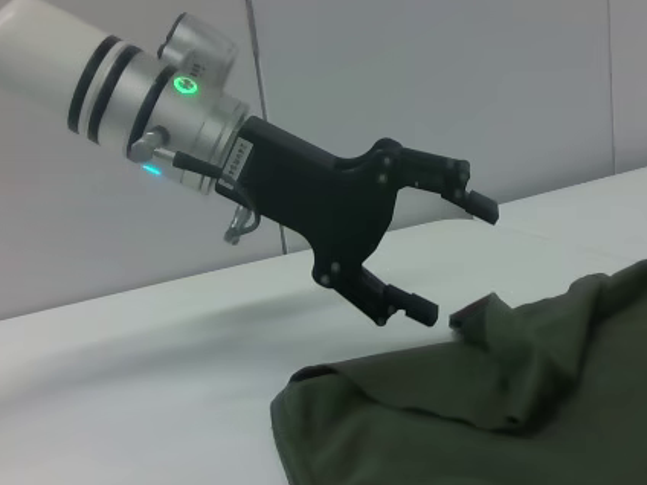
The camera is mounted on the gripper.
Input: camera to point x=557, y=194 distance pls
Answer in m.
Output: It's 0.942 metres away.
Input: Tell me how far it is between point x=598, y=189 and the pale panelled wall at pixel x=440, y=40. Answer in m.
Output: roughly 0.221 metres
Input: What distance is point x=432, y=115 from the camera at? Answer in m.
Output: It's about 0.894 metres away.
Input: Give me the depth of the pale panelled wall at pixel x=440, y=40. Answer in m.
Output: About 0.880 metres from the camera.
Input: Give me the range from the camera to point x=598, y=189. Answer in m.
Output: 0.930 metres, roughly.
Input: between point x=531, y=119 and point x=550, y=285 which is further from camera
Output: The farther one is point x=531, y=119.
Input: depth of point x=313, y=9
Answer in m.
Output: The camera is 0.823 metres from point x=313, y=9.
